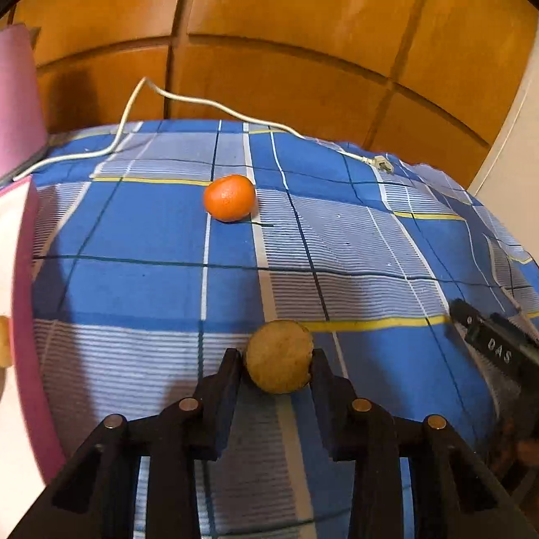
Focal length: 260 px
Prompt: In a selfie-style mirrored version of this photo, is the blue checked cloth at <142, 232> on the left side?
Response: No

Prompt: Were both items moved onto the same ray from the camera without changing their distances, which would be the occluder, the orange tangerine at <229, 197> or the small round tan-brown fruit at <279, 357>?
Response: The small round tan-brown fruit

Prompt: Towing the small round tan-brown fruit at <279, 357> and the orange tangerine at <229, 197> away from the lens together, is the orange tangerine at <229, 197> the trailing one?
Response: No

